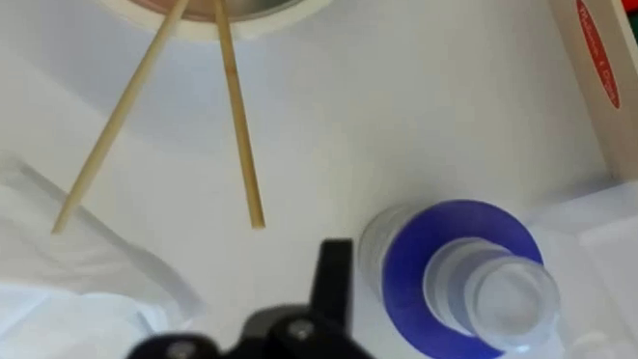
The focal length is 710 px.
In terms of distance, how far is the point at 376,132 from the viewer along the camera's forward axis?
1.167ft

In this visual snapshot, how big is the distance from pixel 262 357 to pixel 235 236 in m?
0.237

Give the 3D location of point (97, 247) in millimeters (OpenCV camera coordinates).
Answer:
(-102, 32, 338)

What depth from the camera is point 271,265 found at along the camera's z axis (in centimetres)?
35.2

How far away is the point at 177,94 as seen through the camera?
0.355 m

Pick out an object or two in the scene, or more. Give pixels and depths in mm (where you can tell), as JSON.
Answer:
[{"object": "blue ring", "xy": [406, 286]}, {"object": "clear cup", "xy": [513, 301]}, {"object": "crumpled white napkin", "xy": [3, 307], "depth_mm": 327}, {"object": "white bowl", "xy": [301, 3], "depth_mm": 296}]

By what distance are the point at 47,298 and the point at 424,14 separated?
223 mm

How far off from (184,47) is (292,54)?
0.053m

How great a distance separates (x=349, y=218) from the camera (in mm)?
354

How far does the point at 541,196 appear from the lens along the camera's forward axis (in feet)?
1.165

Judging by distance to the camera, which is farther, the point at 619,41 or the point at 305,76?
the point at 305,76

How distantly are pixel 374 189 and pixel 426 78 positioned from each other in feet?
0.205

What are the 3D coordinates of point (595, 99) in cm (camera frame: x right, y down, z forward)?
(13.8, -4.0, 34.5)

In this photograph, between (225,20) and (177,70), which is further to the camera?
(177,70)

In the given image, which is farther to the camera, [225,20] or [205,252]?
[205,252]

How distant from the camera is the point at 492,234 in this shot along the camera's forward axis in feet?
0.722

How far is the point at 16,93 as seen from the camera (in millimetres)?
355

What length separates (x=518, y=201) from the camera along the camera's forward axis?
355mm
